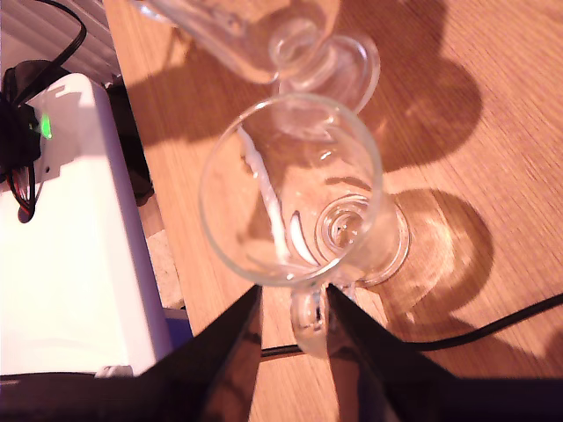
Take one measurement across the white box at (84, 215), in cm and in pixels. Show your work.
Real size ≈ 24.2 cm
Edge pixels: (84, 76), (86, 372)
Size in pixels = √((86 − 84)² + (372 − 76)²) = 296 px
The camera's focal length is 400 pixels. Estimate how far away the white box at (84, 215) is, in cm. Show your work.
Distance = focal length × real size ÷ size in pixels = 400 × 24.2 ÷ 296 = 32.7 cm
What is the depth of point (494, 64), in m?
0.22
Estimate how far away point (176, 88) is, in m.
0.30
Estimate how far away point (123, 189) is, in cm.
31.1
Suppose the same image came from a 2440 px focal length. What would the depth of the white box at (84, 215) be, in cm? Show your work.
Distance = focal length × real size ÷ size in pixels = 2440 × 24.2 ÷ 296 = 199.5 cm
